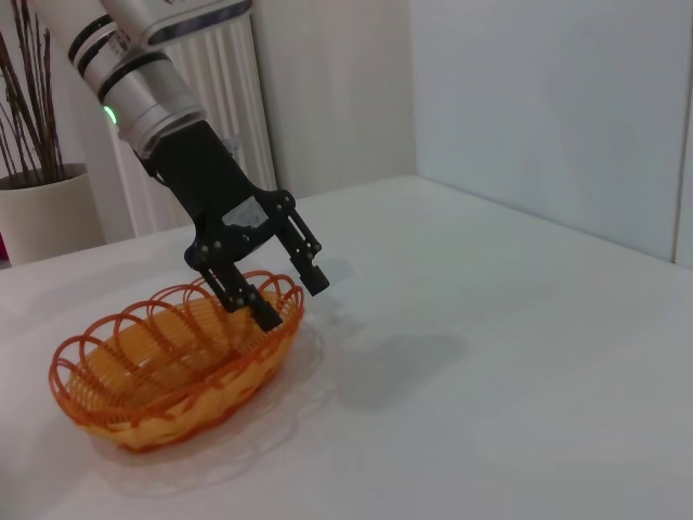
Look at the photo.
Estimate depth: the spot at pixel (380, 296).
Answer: 0.54 meters
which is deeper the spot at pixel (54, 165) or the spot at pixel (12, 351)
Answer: the spot at pixel (54, 165)
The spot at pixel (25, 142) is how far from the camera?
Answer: 2.22 meters
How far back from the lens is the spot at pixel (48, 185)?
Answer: 1.99 meters
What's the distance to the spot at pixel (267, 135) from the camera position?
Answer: 2.06 meters
